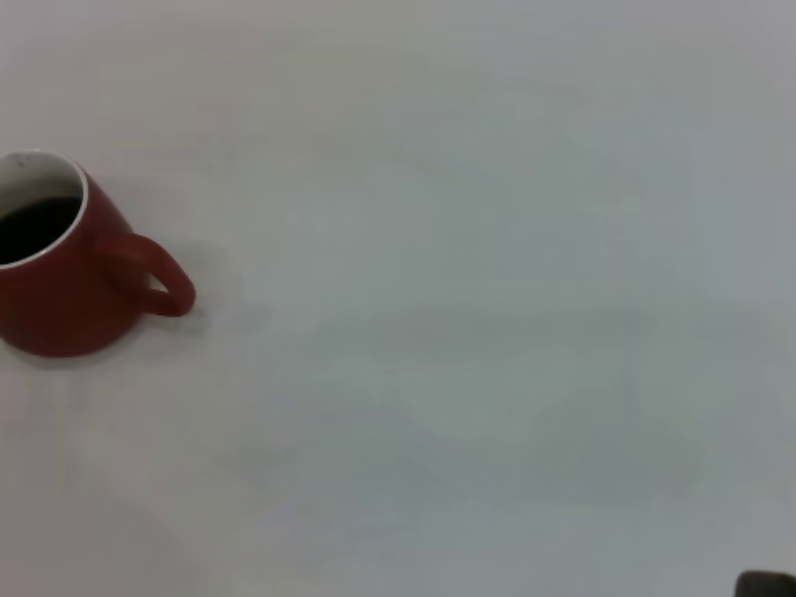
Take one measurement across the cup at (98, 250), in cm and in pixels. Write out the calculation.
True size: about 9.2 cm
Edges: (98, 186), (98, 350)
Apparent size = 350 - 186 = 164 px
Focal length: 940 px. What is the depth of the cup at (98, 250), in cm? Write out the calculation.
Distance from the camera = focal length * true size / apparent size = 940 * 9.2 / 164 = 52.7 cm
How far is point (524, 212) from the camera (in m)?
0.586
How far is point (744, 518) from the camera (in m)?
0.492
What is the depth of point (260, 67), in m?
0.642
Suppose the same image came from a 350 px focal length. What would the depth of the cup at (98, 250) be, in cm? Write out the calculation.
Distance from the camera = focal length * true size / apparent size = 350 * 9.2 / 164 = 19.6 cm
